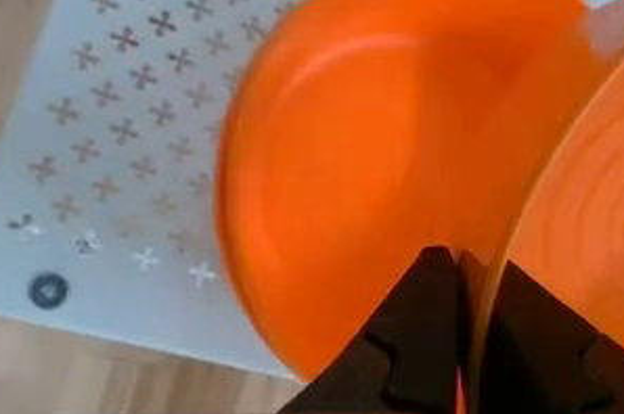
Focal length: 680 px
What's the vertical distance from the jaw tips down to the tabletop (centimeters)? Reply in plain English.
The drop is 23.9 centimetres.
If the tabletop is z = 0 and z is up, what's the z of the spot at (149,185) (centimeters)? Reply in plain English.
Its height is 13.7 centimetres.
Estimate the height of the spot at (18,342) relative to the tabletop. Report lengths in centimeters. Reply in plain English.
Its height is 0.0 centimetres.
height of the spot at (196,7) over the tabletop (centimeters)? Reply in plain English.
Its height is 13.7 centimetres.
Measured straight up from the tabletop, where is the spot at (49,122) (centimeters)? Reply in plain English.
It's 13.7 centimetres up.
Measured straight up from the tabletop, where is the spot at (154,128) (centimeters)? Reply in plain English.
It's 13.7 centimetres up.
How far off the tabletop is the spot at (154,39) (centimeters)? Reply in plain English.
It's 13.7 centimetres up.
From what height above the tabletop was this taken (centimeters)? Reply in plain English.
The camera is at 33.7 centimetres.
